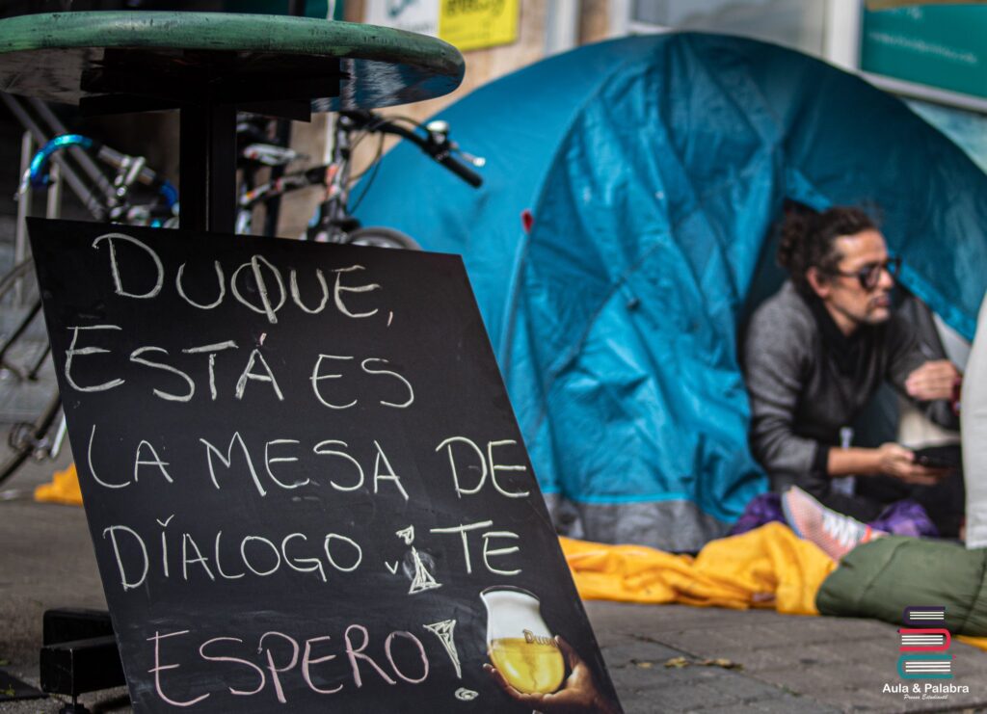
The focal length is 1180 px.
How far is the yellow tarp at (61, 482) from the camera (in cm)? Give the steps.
Edge pixels: (33, 495), (81, 495)
Real span: about 20.2 cm
Span in pixels = 81 - 33 = 48 px
Distance from the camera = focal length * real span / span in pixels = 1180 * 20.2 / 48 = 496.6 cm
